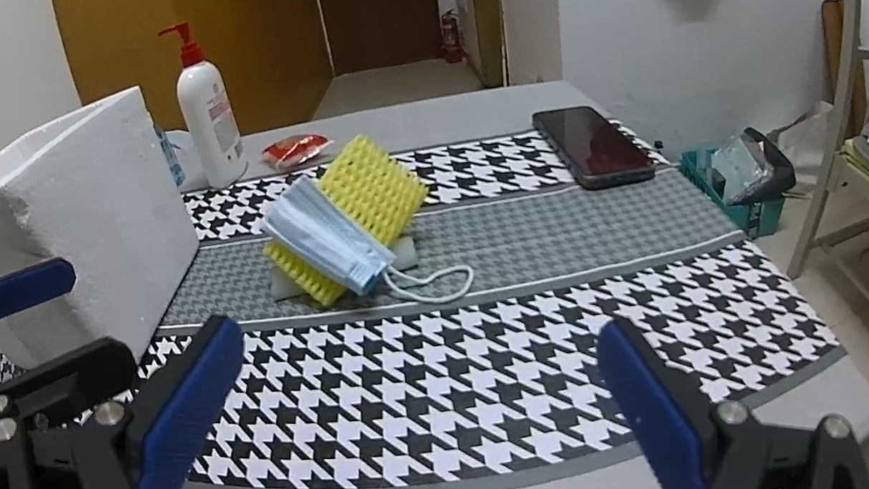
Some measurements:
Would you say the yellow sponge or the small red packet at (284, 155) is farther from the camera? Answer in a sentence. The small red packet is deeper.
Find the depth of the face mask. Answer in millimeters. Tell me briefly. 283 mm, roughly.
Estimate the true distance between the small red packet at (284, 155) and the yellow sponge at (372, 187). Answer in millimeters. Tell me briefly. Roughly 213 mm.
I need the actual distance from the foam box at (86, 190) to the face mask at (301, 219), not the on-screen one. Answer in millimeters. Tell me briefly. Just about 154 mm.
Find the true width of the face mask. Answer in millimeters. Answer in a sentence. It's about 41 mm across.
